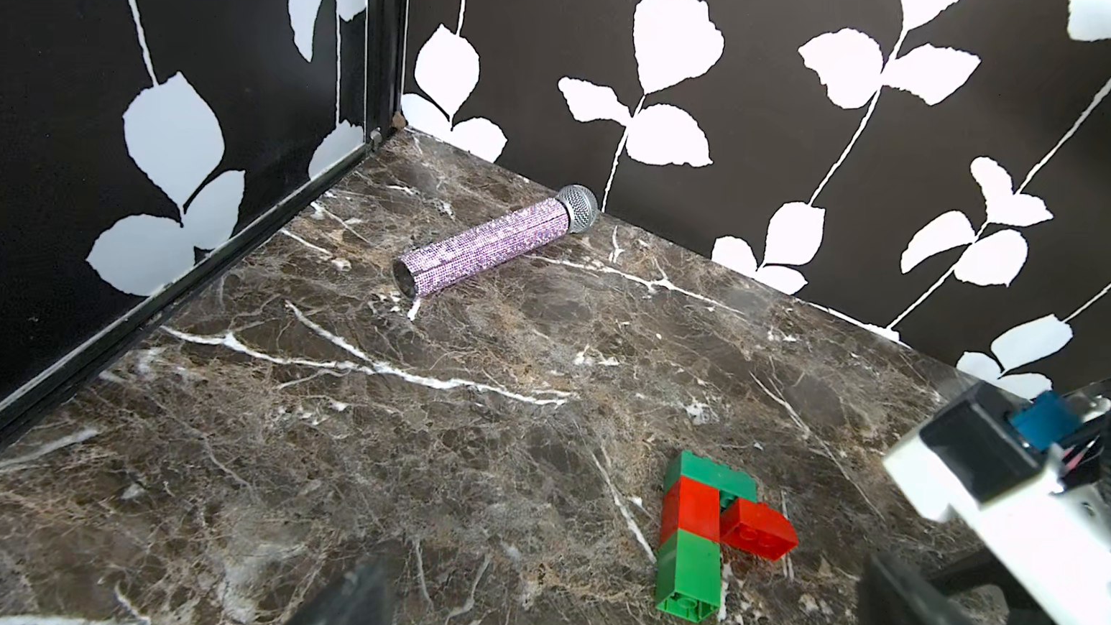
> Would a person carrying the green brick at (688, 557) over to the sequinned microphone have to move it toward the right or the left side of the photo?
[A] left [B] right
A
> Vertical direction only, in the image: which way is the sequinned microphone from the green brick at (688, 557), up or down?
[A] up [B] down
A
> Is the green brick at (688, 557) wider than a width of 7 cm?
[A] Yes [B] No
B
